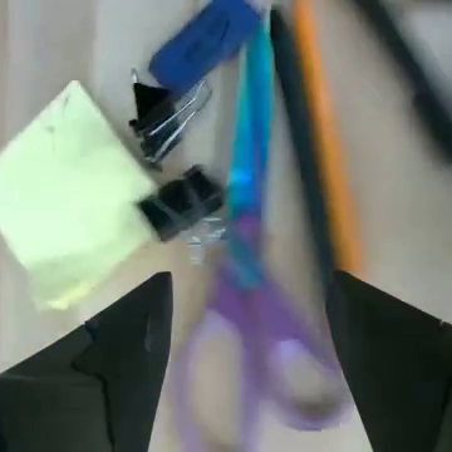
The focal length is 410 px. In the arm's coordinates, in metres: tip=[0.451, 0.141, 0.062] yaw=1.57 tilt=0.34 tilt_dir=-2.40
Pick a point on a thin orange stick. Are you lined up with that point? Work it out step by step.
Thin orange stick: at (323, 150)
Going straight down, the gripper lands at: (282, 249)
Gap right in the picture ≈ 0.017 m
Gap up in the picture ≈ 0.044 m
Picture right, in the arm's axes = (cos(yaw), sin(yaw)) = (cos(1.57), sin(1.57)) = (0.001, 1.000)
Picture up, in the arm's axes = (-sin(yaw), cos(yaw)) = (-1.000, 0.001)
Move = gap right * picture right + gap up * picture up = 0.017 * (0.001, 1.000) + 0.044 * (-1.000, 0.001) = (-0.044, 0.017) m
Goal = tip + move = (0.451, 0.141) + (-0.044, 0.017) = (0.407, 0.158) m
Distance to move = sqrt((-0.044)^2 + 0.017^2) = 0.047 m
Lined up (within 0.02 m)? 0.047 >= 0.02, so no
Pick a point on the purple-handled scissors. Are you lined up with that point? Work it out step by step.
Purple-handled scissors: at (246, 271)
Going straight down, the gripper lands at: (282, 249)
Gap right in the picture ≈ -0.015 m
Gap up in the picture ≈ -0.010 m
Picture right, in the arm's axes = (cos(yaw), sin(yaw)) = (cos(1.57), sin(1.57)) = (0.001, 1.000)
Picture up, in the arm's axes = (-sin(yaw), cos(yaw)) = (-1.000, 0.001)
Move = gap right * picture right + gap up * picture up = -0.015 * (0.001, 1.000) + (-0.010) * (-1.000, 0.001) = (0.010, -0.015) m
Goal = tip + move = (0.451, 0.141) + (0.010, -0.015) = (0.461, 0.126) m
Distance to move = sqrt(0.010^2 + (-0.015)^2) = 0.018 m
Lined up (within 0.02 m)? 0.018 < 0.02, so yes
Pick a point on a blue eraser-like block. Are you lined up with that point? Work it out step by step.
Blue eraser-like block: at (201, 37)
Going straight down, the gripper lands at: (282, 249)
Gap right in the picture ≈ -0.032 m
Gap up in the picture ≈ 0.089 m
Picture right, in the arm's axes = (cos(yaw), sin(yaw)) = (cos(1.57), sin(1.57)) = (0.001, 1.000)
Picture up, in the arm's axes = (-sin(yaw), cos(yaw)) = (-1.000, 0.001)
Move = gap right * picture right + gap up * picture up = -0.032 * (0.001, 1.000) + 0.089 * (-1.000, 0.001) = (-0.089, -0.032) m
Goal = tip + move = (0.451, 0.141) + (-0.089, -0.032) = (0.362, 0.109) m
Distance to move = sqrt((-0.089)^2 + (-0.032)^2) = 0.095 m
Lined up (within 0.02 m)? 0.095 >= 0.02, so no
